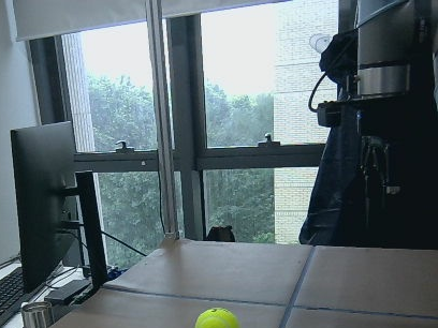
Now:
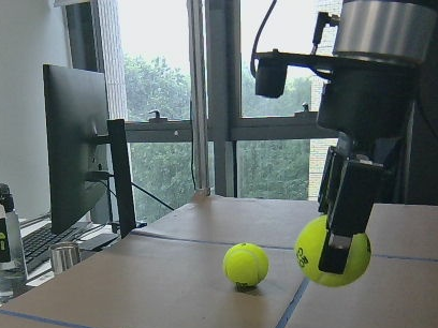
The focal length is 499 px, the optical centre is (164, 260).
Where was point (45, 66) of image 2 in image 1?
[12, 130]
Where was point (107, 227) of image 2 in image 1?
[79, 271]
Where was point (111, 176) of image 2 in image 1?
[81, 225]
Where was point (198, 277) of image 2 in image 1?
out of view
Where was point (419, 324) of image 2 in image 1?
out of view
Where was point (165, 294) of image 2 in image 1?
out of view
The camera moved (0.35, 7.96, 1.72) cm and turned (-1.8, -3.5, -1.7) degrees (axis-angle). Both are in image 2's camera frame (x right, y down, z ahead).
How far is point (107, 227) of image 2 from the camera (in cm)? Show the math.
Same point in image 1: (79, 271)
Lens distortion: small
With the camera's turn undone = (79, 271) rotated by (1.8, 3.5, 1.7) degrees = (110, 253)
Parallax in y = 253 − 227 = 26 px
Pixels from centre = 253 − 260 = -7 px
Depth = (focal length × move down − pixels from centre × move ahead) / parallax = (499 × 7.96 − (-7) × 1.72) / 26 = (3972.04 − (-12.04)) / 26 = 3984.08 / 26 = 153.2 cm
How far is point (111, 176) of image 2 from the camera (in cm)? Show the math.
Same point in image 1: (81, 225)
Lens distortion: small
With the camera's turn undone = (81, 225) rotated by (1.8, 3.5, 1.7) degrees = (113, 208)
Parallax in y = 208 − 176 = 32 px
Pixels from centre = 208 − 260 = -52 px
Depth = (focal length × move down − pixels from centre × move ahead) / parallax = (499 × 7.96 − (-52) × 1.72) / 32 = (3972.04 − (-89.44)) / 32 = 4061.48 / 32 = 126.9 cm
